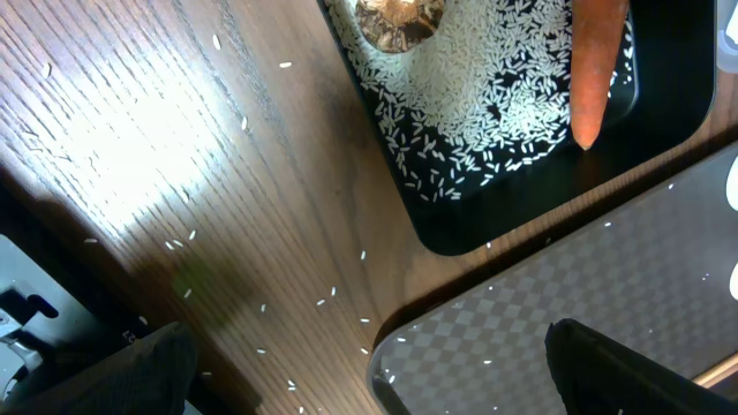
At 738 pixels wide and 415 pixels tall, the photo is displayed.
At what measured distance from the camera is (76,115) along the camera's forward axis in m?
0.180

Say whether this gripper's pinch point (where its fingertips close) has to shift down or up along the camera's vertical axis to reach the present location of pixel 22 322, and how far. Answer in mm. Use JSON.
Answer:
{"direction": "down", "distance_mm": 22}

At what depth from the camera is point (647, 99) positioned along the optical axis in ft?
0.763

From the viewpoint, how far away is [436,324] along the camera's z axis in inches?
10.83

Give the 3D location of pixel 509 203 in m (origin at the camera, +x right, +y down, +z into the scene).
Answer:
(0.082, -0.003, 0.225)

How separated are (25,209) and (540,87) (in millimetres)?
289

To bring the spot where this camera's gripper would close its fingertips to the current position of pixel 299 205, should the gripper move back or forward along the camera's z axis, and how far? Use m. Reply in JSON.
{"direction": "forward", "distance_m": 0.127}

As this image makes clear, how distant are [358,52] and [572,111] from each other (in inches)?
5.23

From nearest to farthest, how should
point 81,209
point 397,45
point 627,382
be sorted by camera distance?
point 627,382, point 397,45, point 81,209

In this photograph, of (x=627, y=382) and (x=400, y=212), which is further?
(x=400, y=212)

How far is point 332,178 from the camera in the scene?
0.721 ft

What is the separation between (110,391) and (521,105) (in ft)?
0.749

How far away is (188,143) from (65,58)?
6.2 centimetres

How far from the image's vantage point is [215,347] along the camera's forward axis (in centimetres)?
24.8

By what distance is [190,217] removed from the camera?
0.211 metres

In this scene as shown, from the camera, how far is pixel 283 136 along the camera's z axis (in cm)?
20.5

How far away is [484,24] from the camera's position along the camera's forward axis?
200mm

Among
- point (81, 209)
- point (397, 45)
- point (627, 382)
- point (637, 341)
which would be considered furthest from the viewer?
point (637, 341)

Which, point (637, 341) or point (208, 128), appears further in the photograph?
point (637, 341)

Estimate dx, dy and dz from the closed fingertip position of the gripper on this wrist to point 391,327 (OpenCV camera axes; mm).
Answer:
(15, 53, 177)

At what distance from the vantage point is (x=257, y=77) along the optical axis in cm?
19.0

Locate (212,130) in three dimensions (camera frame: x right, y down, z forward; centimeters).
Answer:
(-8.4, -4.1, 19.6)

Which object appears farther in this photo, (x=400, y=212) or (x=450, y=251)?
(x=400, y=212)

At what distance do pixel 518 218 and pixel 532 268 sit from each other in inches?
2.99

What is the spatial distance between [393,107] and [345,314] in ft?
0.466

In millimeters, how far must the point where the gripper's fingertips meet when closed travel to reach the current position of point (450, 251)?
119

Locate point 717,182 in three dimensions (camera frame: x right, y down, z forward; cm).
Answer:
(26.4, -2.0, 28.3)
